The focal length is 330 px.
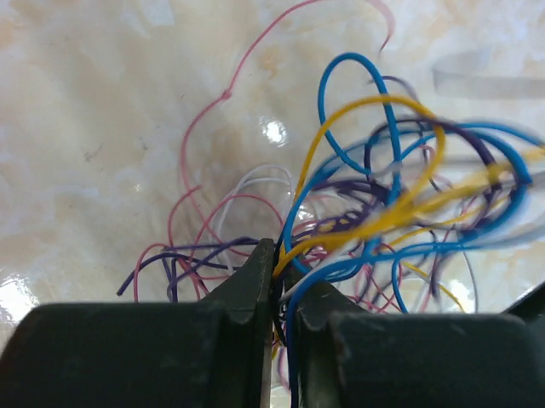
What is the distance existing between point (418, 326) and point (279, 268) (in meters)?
0.078

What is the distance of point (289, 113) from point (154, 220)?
3.34 inches

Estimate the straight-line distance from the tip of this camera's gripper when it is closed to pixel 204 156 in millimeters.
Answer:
56

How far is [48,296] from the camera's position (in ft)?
0.468

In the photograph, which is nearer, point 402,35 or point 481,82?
point 402,35

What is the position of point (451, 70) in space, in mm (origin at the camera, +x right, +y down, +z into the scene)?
(107, -82, 201)

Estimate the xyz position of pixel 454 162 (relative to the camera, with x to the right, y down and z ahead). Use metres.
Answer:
(0.112, -0.026, 0.208)

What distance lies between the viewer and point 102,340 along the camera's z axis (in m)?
0.032

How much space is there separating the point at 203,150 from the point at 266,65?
5.3 cm

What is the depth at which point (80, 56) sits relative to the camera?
0.139 metres

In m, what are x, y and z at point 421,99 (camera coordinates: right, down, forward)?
(0.086, -0.062, 0.196)

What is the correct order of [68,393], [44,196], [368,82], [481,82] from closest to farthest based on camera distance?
[68,393] → [44,196] → [368,82] → [481,82]

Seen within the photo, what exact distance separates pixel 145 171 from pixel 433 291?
184 mm

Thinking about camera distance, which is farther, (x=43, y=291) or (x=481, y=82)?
(x=481, y=82)

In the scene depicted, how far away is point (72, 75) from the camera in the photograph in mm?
139

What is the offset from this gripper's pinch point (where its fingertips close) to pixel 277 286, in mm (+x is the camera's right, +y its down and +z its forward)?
(-1, 7, -41)

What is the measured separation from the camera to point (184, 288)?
16.1 centimetres

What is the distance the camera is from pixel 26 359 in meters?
0.031

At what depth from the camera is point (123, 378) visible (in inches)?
1.18

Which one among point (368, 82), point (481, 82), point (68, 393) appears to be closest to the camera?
point (68, 393)

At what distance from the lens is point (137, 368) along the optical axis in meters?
0.030

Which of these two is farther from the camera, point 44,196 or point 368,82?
point 368,82

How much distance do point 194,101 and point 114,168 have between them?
47mm

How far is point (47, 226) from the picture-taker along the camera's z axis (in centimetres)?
14.0

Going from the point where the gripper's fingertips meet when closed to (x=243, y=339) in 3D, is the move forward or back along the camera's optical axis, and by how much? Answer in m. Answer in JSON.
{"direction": "back", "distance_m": 0.104}

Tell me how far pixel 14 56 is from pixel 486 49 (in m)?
0.253

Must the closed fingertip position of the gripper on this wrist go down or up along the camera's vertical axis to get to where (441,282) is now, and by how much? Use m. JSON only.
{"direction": "down", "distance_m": 0.031}
